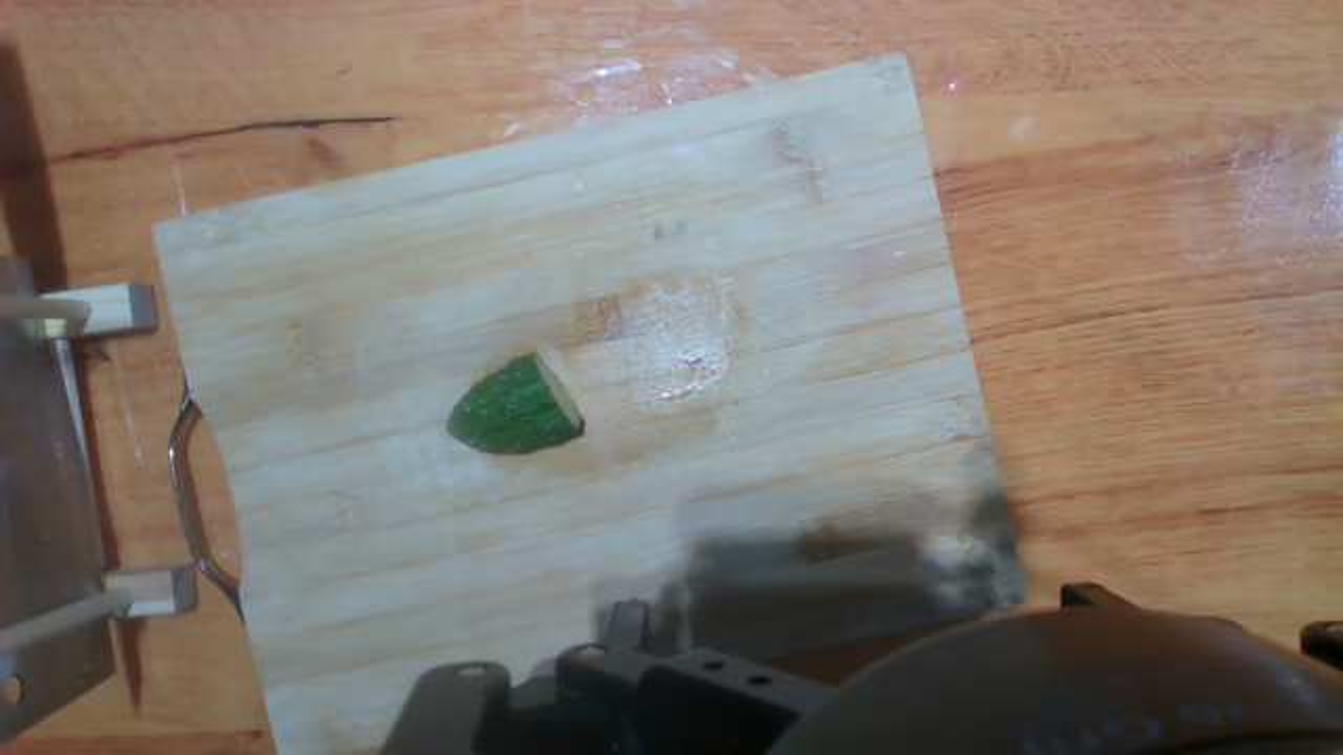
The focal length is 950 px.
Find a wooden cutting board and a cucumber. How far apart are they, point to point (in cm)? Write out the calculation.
Wooden cutting board: at (693, 248), depth ≈ 40.7 cm
Cucumber: at (515, 416), depth ≈ 37.5 cm
Offset across the image ≈ 10.0 cm
Depth offset = 40.7 - 37.5 = 3.2 cm
Total distance = √(offset across the image² + depth offset²) = √(10.0² + 3.2²) = 10.5 cm
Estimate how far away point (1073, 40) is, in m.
0.419
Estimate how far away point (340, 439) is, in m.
0.410
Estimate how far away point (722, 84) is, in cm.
42.4
